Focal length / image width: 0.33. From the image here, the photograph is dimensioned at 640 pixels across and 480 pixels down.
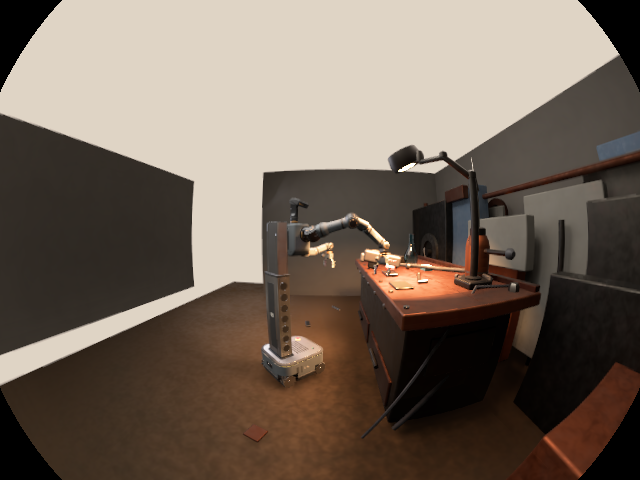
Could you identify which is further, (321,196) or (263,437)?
(321,196)

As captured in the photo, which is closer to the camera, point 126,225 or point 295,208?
point 295,208

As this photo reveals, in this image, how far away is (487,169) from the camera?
7.418 ft

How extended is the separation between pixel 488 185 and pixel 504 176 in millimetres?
376

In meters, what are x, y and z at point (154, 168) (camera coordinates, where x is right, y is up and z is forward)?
(-3.210, 1.387, 3.081)

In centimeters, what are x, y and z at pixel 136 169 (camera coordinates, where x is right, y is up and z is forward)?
(-324.2, 124.6, 261.6)

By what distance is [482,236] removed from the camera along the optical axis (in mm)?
1187

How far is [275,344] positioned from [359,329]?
140.1cm

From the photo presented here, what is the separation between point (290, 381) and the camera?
142.5 centimetres

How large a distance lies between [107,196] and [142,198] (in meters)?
0.816

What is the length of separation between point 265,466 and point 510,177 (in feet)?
11.543

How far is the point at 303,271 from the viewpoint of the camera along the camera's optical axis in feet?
14.054

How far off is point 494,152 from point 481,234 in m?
1.893

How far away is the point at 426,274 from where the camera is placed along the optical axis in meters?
1.622

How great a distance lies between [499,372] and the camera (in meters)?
1.157

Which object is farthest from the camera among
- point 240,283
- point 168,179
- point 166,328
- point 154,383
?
point 240,283

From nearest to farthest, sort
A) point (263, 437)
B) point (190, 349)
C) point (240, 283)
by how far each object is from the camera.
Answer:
1. point (263, 437)
2. point (190, 349)
3. point (240, 283)

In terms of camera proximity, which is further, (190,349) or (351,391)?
(190,349)

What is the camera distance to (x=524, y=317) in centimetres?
120.7

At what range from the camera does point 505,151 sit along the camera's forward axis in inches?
71.13

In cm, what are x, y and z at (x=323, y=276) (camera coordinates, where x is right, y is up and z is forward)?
(7.1, -73.9, 425.7)

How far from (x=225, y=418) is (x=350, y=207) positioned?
3.920 metres

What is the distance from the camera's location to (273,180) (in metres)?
4.292
